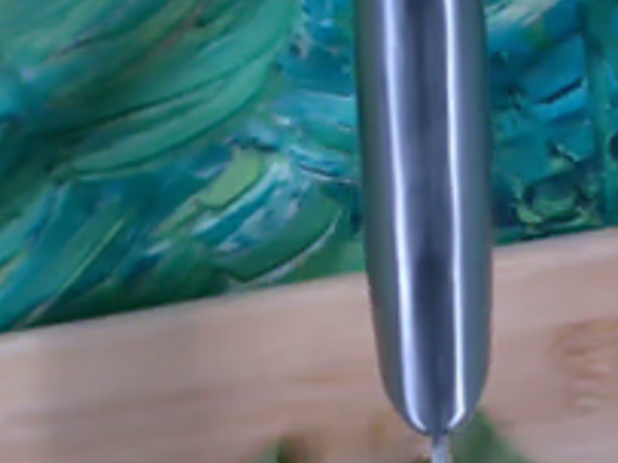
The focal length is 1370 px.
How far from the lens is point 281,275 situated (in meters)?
0.314

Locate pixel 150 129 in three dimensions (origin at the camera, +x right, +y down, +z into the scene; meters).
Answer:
(-0.035, -0.023, 0.316)

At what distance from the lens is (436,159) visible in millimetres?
168

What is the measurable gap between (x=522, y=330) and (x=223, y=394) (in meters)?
0.066

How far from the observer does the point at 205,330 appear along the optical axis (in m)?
0.302

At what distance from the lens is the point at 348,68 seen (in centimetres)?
31.1

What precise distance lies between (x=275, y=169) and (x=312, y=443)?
0.062m

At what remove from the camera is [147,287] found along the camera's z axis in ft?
1.037

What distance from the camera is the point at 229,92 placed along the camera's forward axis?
1.029 feet

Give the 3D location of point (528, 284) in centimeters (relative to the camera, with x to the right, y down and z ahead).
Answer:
(4.8, 1.2, 29.8)

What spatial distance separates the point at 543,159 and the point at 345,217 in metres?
0.047

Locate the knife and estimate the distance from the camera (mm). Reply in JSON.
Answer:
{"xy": [421, 178], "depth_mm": 169}

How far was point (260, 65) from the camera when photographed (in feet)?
1.028

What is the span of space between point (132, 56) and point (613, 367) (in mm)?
127

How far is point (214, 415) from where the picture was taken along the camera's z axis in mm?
298
